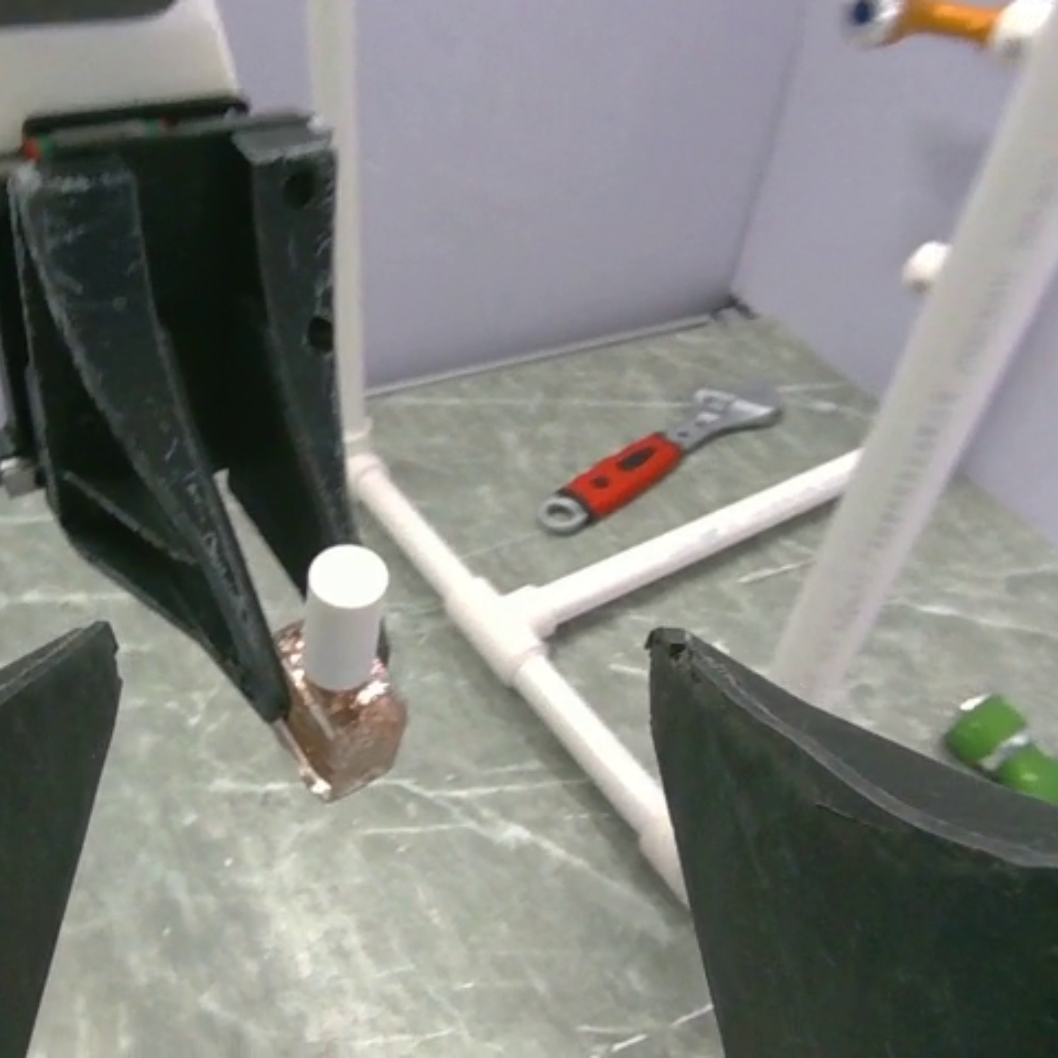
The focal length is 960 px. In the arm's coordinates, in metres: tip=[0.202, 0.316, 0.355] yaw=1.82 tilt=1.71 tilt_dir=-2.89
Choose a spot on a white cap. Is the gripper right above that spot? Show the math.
White cap: pixel (344, 596)
Going straight down, the gripper lands: below the image
Error right in the image ≈ -0.007 m
Error up in the image ≈ 0.029 m
Image right, in the arm's axes = (cos(yaw), sin(yaw)) = (cos(1.82), sin(1.82)) = (-0.247, 0.969)
Image up, in the arm's axes = (-sin(yaw), cos(yaw)) = (-0.969, -0.247)
Move = error right × image right + error up × image up = -0.007 × (-0.247, 0.969) + 0.029 × (-0.969, -0.247) = (-0.026, -0.014) m
New position = tip + move = (0.202, 0.316) + (-0.026, -0.014) = (0.176, 0.302) m
Length of the move = √((-0.026)² + (-0.014)²) = 0.030 m
Lined up (within 0.02 m)? 0.030 ≥ 0.02, so no
